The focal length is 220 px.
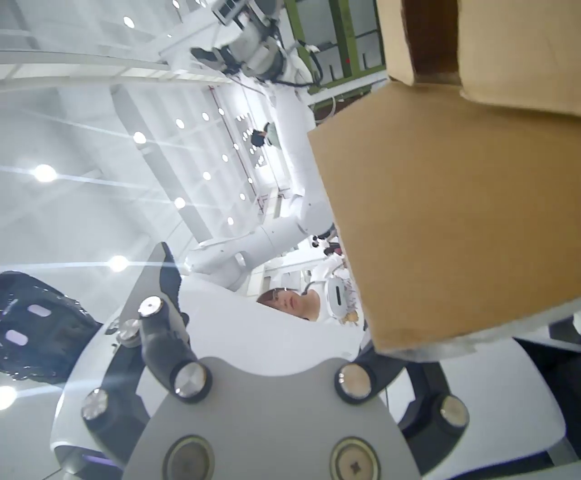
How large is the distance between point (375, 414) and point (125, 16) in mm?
7066

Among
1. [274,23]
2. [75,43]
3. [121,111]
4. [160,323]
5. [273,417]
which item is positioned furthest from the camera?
[121,111]

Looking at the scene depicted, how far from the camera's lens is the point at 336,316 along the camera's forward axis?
0.889 meters

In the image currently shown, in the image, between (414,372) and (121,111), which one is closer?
(414,372)

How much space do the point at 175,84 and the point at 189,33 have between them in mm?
1273

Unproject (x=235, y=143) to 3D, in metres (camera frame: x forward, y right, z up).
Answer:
(7.152, -1.592, 2.882)

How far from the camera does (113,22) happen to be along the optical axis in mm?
3909

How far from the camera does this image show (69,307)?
0.353 m

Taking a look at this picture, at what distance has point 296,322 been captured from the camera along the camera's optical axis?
318 mm

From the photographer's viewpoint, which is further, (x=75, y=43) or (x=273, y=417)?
(x=75, y=43)

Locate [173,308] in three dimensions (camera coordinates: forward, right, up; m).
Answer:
(0.082, -0.043, -0.030)

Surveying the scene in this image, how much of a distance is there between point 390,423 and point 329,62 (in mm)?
2095

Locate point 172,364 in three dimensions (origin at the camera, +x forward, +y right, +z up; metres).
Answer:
(0.063, -0.033, -0.040)

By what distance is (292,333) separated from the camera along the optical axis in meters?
0.303

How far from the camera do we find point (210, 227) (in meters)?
6.152

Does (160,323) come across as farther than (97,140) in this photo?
No

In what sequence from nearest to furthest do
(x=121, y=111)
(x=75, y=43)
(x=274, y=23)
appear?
(x=274, y=23), (x=75, y=43), (x=121, y=111)

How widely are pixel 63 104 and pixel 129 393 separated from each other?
5648mm

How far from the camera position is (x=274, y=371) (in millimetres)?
257

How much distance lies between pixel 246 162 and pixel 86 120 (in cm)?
428.1

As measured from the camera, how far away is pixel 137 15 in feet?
14.396

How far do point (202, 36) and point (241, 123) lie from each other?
7.772ft

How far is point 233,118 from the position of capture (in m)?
6.900
